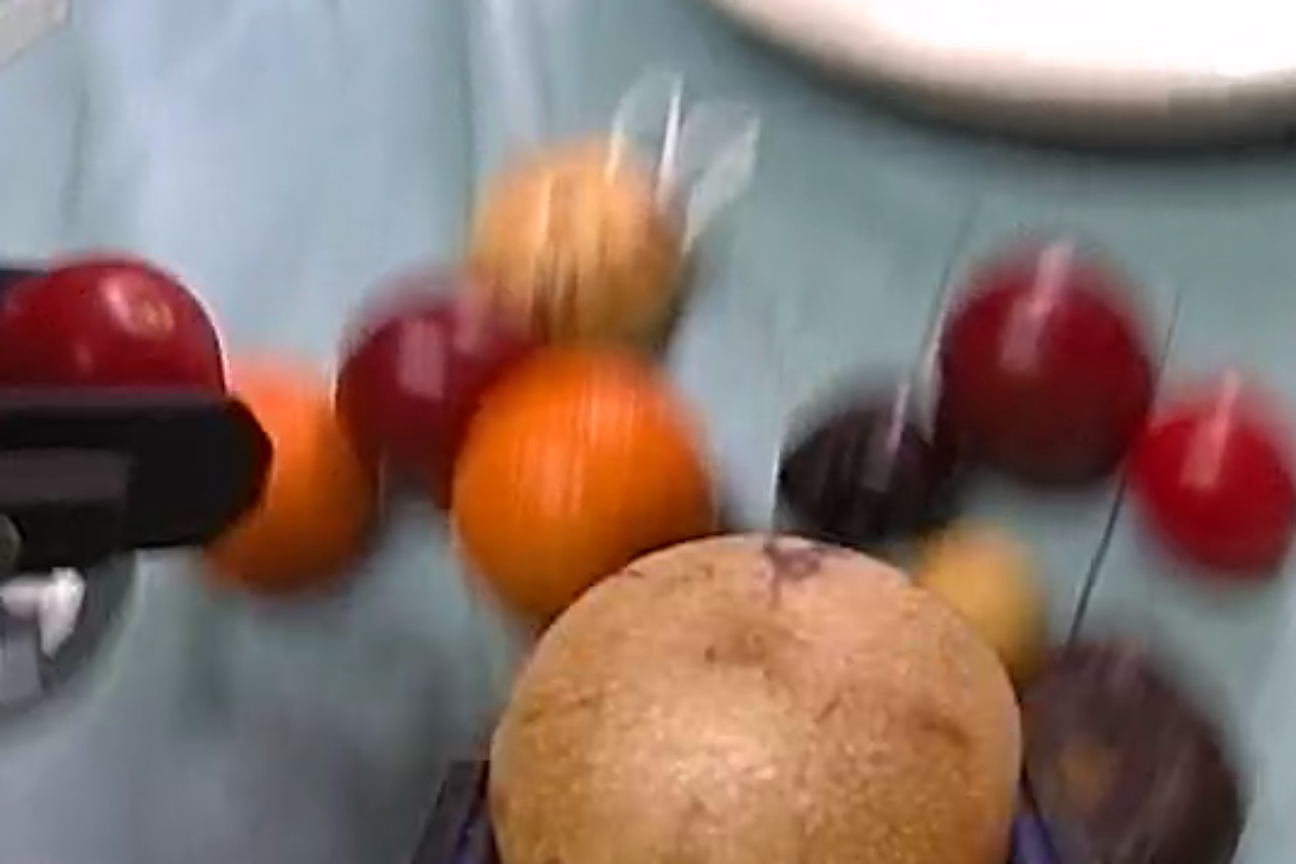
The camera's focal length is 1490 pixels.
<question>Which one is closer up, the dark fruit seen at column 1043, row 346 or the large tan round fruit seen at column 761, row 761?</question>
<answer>The large tan round fruit, I think.</answer>
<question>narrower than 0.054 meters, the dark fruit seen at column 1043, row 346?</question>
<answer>Yes.</answer>
